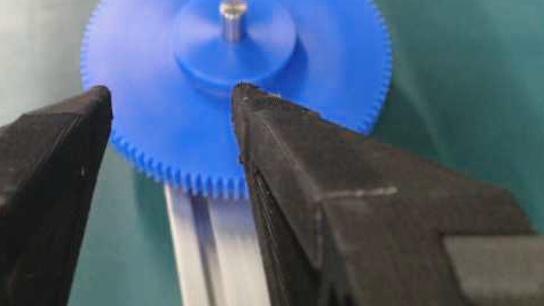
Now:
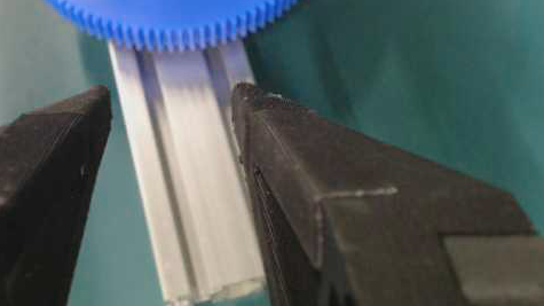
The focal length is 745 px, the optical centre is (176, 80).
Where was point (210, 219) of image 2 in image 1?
out of view
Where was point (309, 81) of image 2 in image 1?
hidden
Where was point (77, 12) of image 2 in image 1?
[138, 154]
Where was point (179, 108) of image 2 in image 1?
[230, 255]
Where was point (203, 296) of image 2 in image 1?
out of view
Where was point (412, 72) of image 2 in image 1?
hidden
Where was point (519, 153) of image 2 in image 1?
out of view
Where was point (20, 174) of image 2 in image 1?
on the gripper
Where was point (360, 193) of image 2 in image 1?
on the gripper
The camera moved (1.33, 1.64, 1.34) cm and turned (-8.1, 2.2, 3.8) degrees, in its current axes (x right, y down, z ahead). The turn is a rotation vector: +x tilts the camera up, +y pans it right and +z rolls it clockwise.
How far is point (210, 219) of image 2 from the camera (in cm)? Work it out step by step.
Same point in image 1: out of view, so can't triangulate
Depth by eye: about 29.9 cm
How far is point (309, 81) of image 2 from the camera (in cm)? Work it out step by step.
Same point in image 1: hidden, so can't triangulate
Depth by eye: about 34.7 cm
